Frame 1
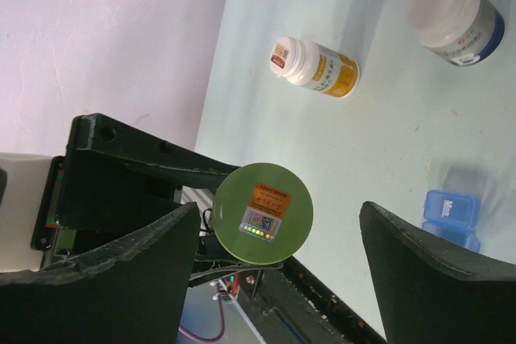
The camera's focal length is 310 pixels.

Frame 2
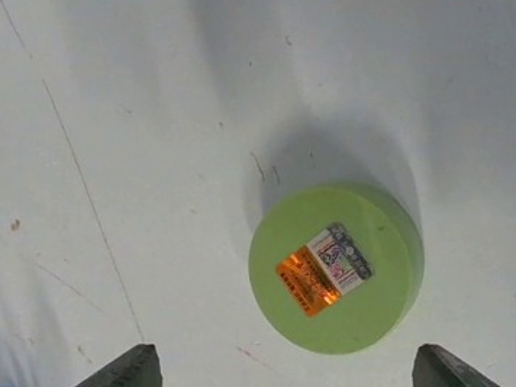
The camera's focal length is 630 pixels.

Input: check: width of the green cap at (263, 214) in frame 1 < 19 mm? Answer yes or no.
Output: no
